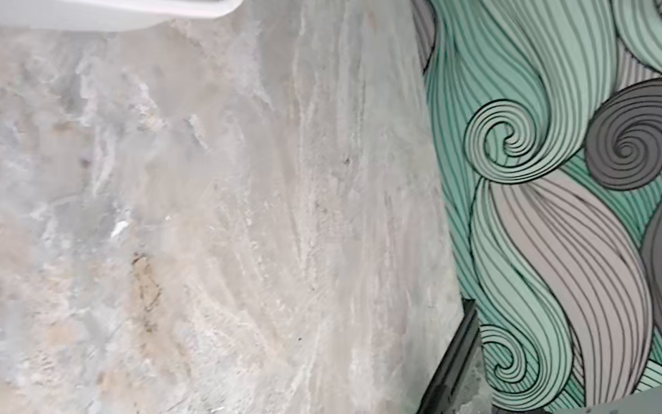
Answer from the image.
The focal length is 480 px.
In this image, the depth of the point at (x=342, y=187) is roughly 17.5 inches.
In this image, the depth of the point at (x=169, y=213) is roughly 10.3 inches.
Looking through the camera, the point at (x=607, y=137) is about 26.7 inches away.
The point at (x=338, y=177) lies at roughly 17.2 inches from the camera.
